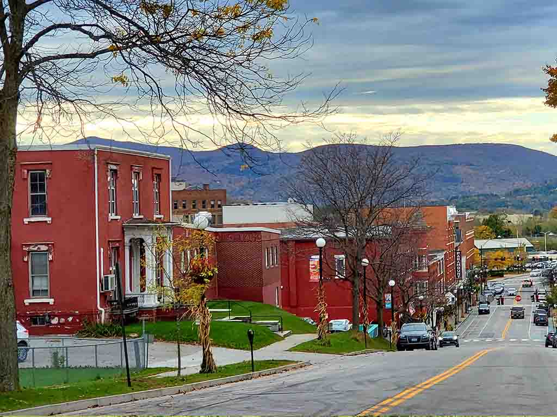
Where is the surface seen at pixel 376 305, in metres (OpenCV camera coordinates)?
(7.43, 7.39, 60.91)

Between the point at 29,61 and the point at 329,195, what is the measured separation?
101ft

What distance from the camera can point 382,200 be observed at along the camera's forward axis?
45094mm

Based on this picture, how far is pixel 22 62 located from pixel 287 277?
47858 millimetres

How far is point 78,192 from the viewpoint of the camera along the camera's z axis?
3475 centimetres

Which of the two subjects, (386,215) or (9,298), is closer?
(9,298)

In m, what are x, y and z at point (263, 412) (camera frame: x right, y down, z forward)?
(-0.25, 3.41, 13.46)

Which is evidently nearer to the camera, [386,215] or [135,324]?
[135,324]

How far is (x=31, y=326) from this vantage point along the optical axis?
3512 centimetres

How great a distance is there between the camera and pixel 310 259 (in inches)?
2229

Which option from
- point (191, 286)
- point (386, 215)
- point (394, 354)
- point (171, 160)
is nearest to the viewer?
point (191, 286)

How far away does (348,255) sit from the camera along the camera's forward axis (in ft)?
152

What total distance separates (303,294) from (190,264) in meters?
40.1

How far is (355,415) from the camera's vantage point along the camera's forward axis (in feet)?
41.9

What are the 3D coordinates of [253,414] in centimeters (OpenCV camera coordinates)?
(-42, 340, 1330)

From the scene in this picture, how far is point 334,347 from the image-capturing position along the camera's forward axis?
34656 mm

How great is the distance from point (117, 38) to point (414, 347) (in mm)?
31345

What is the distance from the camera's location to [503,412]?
13086mm

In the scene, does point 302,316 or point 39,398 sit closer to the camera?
point 39,398

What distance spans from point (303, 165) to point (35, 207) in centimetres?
1628

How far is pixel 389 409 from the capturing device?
13477 mm

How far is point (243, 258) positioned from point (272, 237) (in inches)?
166

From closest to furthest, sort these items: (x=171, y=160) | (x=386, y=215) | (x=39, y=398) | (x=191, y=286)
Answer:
(x=39, y=398) → (x=191, y=286) → (x=171, y=160) → (x=386, y=215)
